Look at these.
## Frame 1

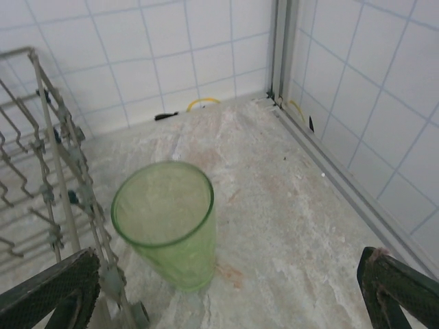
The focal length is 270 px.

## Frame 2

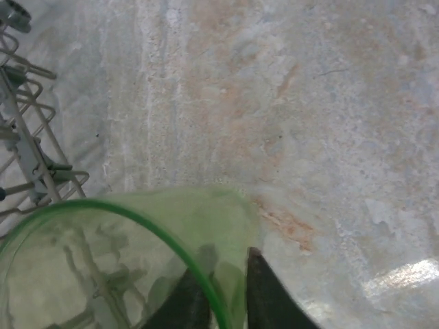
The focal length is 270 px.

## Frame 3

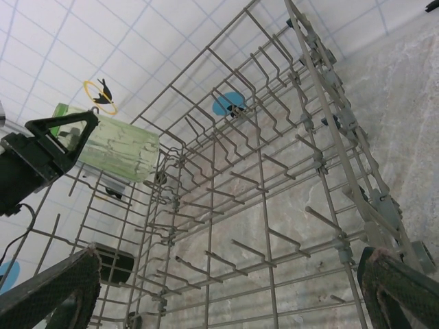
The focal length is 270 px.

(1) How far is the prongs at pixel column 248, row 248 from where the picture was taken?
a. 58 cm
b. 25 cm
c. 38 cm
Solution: c
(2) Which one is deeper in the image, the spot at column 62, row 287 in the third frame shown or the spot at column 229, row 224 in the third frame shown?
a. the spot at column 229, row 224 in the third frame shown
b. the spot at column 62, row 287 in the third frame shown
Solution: a
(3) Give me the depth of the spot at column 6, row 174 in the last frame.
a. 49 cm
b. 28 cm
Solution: b
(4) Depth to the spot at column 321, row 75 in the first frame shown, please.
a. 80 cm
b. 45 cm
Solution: b
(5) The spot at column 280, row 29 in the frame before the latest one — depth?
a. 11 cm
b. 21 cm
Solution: b
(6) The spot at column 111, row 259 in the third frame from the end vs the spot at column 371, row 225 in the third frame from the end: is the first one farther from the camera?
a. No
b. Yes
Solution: a
